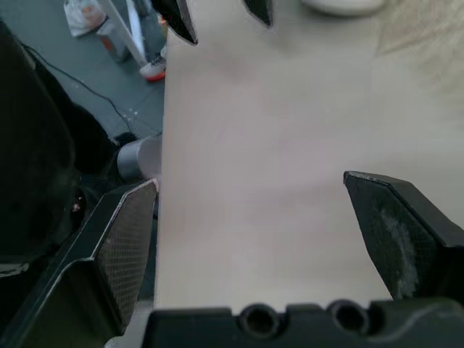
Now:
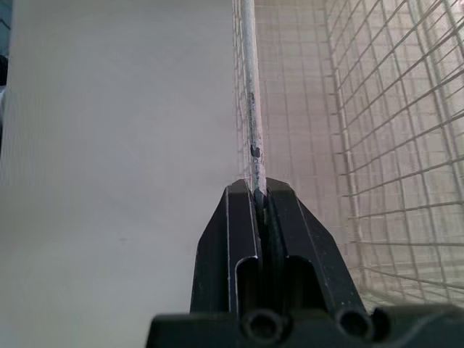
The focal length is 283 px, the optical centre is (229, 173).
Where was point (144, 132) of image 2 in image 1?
[281, 147]
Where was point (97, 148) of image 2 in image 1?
[241, 163]
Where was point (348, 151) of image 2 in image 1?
out of view
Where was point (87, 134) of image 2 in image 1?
[232, 154]
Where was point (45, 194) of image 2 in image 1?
[200, 203]
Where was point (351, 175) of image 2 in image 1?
out of view
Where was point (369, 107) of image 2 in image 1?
out of view
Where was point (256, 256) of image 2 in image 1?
on the gripper
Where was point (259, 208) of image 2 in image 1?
on the gripper
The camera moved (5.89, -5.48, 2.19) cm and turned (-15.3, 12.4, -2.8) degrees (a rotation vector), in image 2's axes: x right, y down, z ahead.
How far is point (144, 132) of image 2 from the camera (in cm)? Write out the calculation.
In image 1: (281, 147)
Lens distortion: small
With the camera's turn undone = (281, 147) rotated by (15.3, -12.4, 2.8) degrees = (223, 69)
Parallax in x = 223 - 144 = 79 px
Pixels from centre = 223 - 229 = -6 px
Depth = (focal length * move right - pixels from centre * move ahead) / parallax = (283 * 5.89 - (-6) * 2.19) / 79 = (1666.87 - (-13.14)) / 79 = 1680.01 / 79 = 21.3 cm
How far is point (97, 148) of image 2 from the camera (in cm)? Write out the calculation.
In image 1: (241, 163)
Lens distortion: small
With the camera's turn undone = (241, 163) rotated by (15.3, -12.4, 2.8) degrees = (180, 83)
Parallax in x = 180 - 97 = 83 px
Pixels from centre = 180 - 229 = -49 px
Depth = (focal length * move right - pixels from centre * move ahead) / parallax = (283 * 5.89 - (-49) * 2.19) / 83 = (1666.87 - (-107.31)) / 83 = 1774.18 / 83 = 21.4 cm
